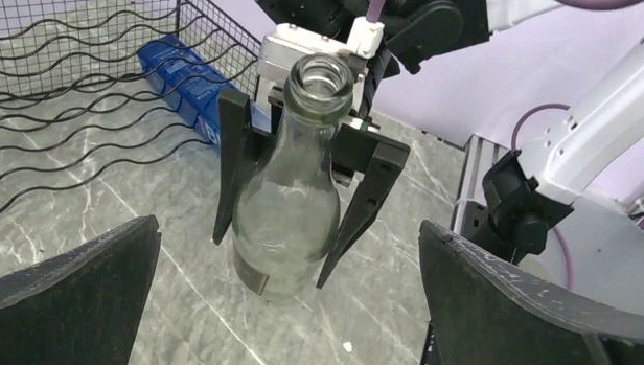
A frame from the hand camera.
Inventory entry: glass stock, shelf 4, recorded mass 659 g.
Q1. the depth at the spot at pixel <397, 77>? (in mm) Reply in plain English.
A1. It's roughly 788 mm from the lens.

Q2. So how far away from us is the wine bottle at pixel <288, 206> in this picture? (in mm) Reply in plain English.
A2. It's 285 mm away.

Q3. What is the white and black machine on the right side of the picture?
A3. It appears to be a robot arm.

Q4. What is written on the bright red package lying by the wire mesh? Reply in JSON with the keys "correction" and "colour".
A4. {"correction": "The package by the wire mesh is not red, and no writing on it can be read clearly.", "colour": "blue"}

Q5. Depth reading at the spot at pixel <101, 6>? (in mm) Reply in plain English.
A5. It's about 782 mm away.

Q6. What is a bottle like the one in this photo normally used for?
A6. It is normally used for holding and pouring liquids.

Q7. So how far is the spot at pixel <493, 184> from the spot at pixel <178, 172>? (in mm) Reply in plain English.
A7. 370 mm

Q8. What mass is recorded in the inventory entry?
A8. The recorded mass is 659 g.

